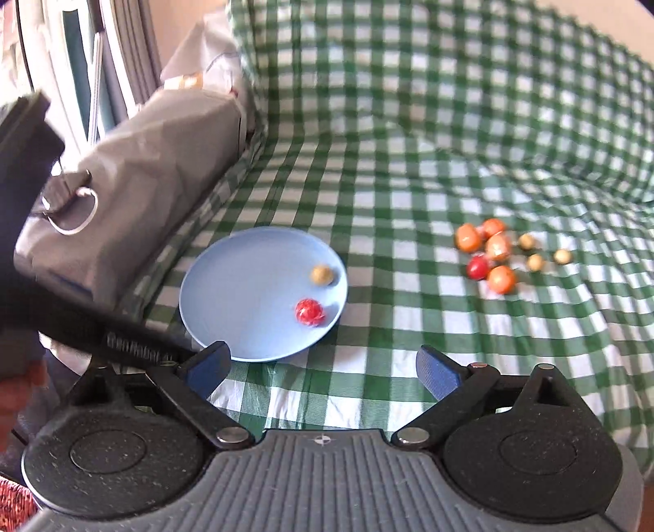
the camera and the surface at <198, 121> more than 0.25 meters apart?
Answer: yes
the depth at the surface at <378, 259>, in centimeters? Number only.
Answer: 40.4
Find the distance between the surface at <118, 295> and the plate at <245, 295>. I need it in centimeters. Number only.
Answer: 16.6
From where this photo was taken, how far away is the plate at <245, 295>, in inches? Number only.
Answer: 14.0
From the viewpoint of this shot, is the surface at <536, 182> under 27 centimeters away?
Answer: no
